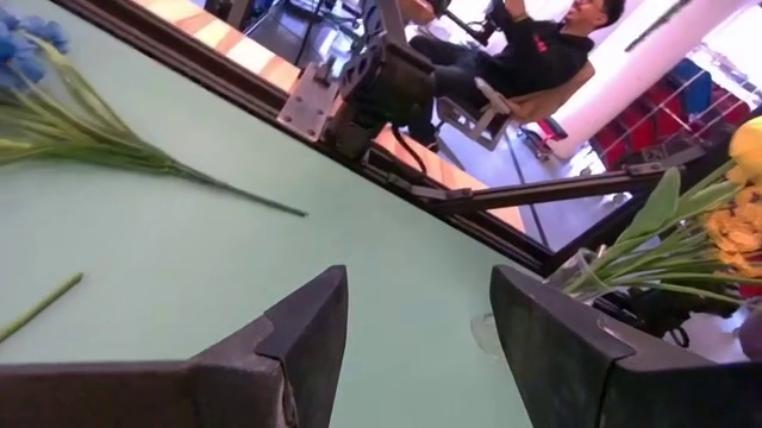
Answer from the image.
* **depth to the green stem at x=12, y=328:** 203 millimeters
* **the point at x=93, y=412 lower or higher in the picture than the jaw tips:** lower
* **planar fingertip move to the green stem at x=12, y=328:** left: 209 millimeters / down: 70 millimeters
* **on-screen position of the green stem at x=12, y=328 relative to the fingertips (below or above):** below
